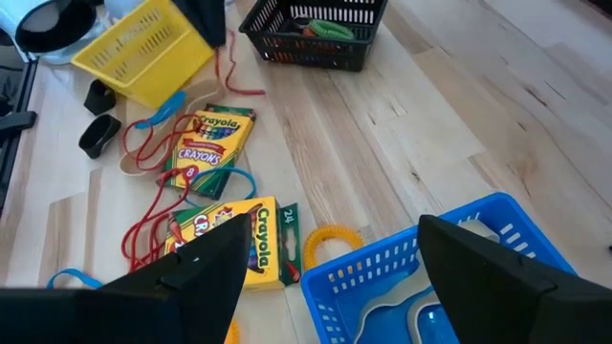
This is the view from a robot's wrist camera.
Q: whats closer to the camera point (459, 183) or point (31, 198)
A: point (459, 183)
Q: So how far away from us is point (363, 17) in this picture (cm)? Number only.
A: 40.3
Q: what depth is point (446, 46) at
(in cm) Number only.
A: 37.7
